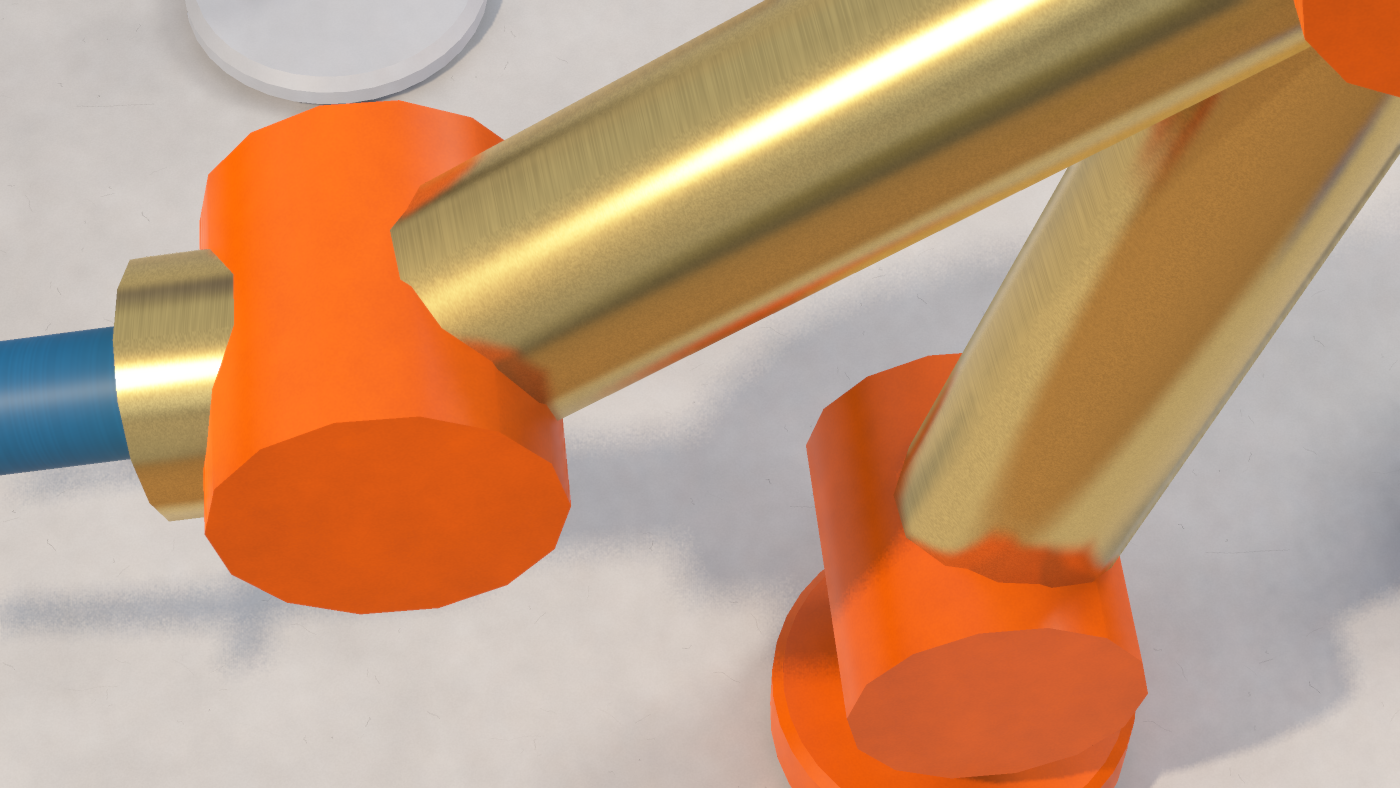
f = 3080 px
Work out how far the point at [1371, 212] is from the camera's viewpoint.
about 135.9 cm

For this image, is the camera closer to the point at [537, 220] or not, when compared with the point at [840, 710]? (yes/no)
yes

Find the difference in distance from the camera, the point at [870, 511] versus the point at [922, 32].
about 25.7 cm

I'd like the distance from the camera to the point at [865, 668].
about 106.5 cm

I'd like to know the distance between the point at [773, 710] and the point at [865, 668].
about 12.9 cm

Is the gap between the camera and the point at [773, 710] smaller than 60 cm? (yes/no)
no

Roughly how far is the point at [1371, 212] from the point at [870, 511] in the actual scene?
about 37.9 cm

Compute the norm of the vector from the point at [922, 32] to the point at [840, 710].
about 40.7 cm

